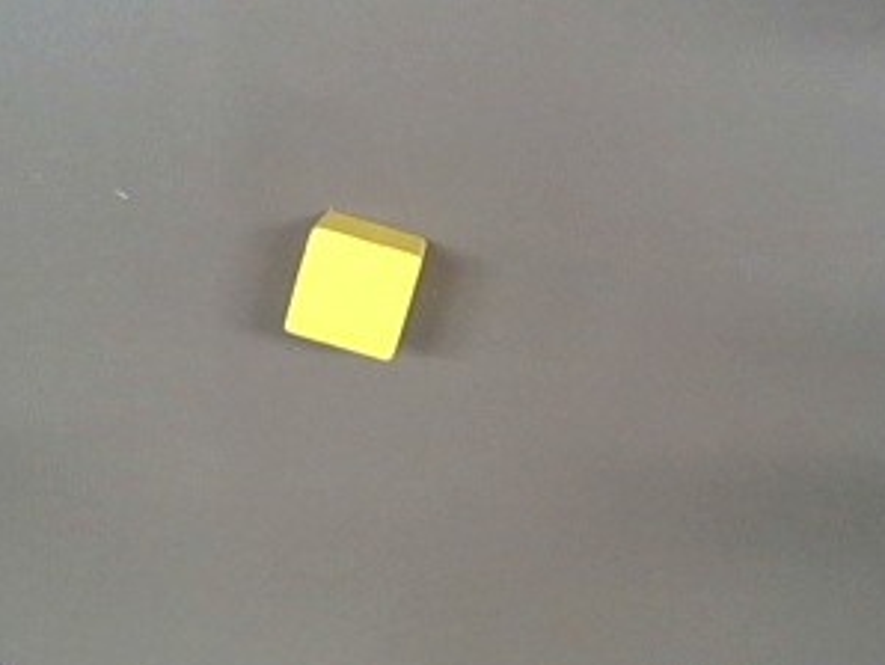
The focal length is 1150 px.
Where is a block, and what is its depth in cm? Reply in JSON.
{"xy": [357, 289], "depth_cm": 49.8}
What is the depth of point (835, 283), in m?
0.54
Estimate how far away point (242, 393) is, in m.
0.56
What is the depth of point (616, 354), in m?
0.55
